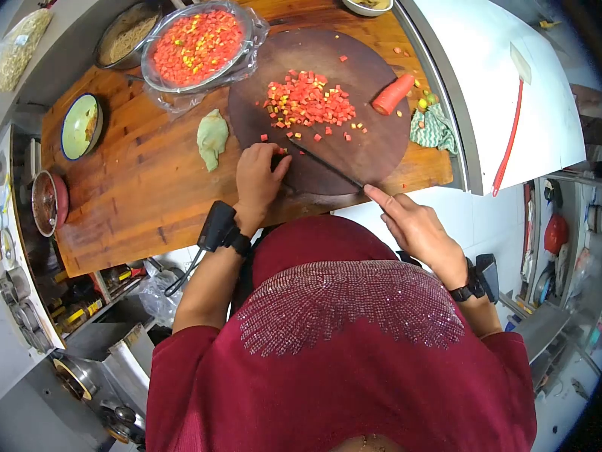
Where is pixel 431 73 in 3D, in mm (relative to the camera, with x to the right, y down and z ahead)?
(319, -355, 390)

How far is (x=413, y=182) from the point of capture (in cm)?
44.4

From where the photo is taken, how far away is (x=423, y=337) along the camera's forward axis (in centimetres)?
14.8

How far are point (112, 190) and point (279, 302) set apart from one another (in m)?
0.561

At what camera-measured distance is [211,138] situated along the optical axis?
38.9 centimetres

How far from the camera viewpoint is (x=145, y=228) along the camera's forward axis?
463 millimetres

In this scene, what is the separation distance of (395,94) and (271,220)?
338 mm

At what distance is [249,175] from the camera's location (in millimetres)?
348

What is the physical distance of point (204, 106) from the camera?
39.8 cm

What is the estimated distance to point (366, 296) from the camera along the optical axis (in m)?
0.180

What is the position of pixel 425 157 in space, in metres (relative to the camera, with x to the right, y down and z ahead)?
(0.270, -0.145, 0.429)

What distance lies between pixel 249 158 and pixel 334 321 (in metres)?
0.284

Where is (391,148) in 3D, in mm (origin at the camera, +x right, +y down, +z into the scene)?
(171, -144, 391)

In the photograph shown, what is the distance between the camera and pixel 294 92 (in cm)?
36.0

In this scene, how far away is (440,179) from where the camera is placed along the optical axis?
44.6 centimetres

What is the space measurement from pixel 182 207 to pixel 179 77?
0.277m
